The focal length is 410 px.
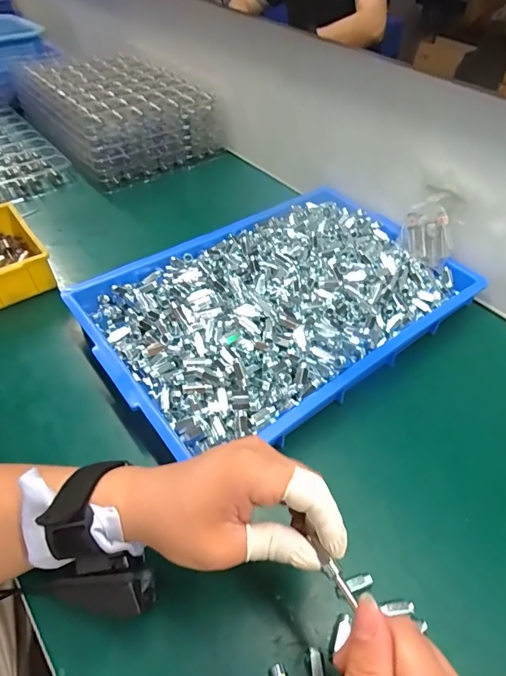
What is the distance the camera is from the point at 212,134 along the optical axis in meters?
0.789

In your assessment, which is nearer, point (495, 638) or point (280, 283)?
point (495, 638)

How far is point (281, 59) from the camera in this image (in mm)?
676

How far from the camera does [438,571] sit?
0.315 m

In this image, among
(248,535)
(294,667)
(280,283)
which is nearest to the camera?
(248,535)

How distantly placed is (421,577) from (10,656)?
0.435 m

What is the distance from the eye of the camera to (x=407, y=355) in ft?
1.514

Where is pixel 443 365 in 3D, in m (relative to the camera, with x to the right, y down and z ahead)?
(0.215, 0.031, 0.452)

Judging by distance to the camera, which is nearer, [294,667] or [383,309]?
[294,667]

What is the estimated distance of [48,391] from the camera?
0.437m

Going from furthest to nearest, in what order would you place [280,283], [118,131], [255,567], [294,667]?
[118,131]
[280,283]
[255,567]
[294,667]

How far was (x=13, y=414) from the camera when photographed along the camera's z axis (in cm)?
41.2

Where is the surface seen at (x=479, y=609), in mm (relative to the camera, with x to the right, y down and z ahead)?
(173, 206, 299)

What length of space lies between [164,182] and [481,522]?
69.9 centimetres

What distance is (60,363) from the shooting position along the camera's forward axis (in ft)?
1.535

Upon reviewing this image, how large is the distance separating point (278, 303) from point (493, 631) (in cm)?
32.4

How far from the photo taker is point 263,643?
291 mm

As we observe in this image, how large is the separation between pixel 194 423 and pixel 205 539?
0.137 m

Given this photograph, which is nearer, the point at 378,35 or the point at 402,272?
the point at 402,272

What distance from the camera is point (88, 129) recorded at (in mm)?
661

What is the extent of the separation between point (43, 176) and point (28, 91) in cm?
28.7

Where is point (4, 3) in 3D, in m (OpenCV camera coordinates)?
(-0.610, -0.826, 1.057)

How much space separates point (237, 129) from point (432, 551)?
750 mm
